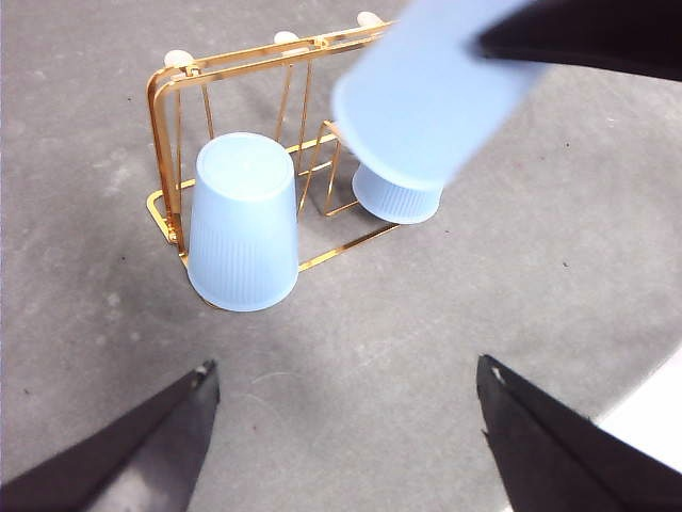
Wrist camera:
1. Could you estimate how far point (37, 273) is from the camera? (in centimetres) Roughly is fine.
38 centimetres
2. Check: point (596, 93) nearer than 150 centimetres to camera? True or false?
true
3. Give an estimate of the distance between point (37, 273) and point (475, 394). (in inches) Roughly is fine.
14 inches
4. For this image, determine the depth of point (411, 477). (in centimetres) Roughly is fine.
36 centimetres
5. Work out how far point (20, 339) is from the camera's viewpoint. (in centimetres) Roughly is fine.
35 centimetres
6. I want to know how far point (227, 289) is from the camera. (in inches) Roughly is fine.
13 inches
